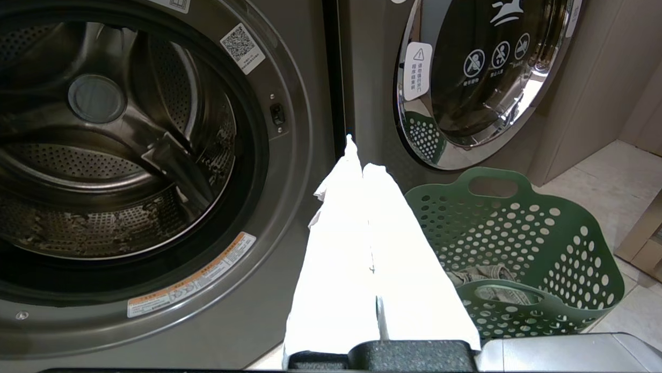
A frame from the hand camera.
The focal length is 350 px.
How far into the scene is the surface at (88,323), counting from the camera (centimetres)? Roughly is fine. Digits only.
55
Guess how far the surface at (354,121) is from the lens. Give it in centimetres. Roughly is fine. Digits only.
64
camera to the surface at (237,194) distance pls
Give it in centimetres. Roughly is fine. Digits only.
66
Where along the depth axis is the surface at (348,124), counting from the camera (centimetres)? Roughly is fine. Digits only.
66
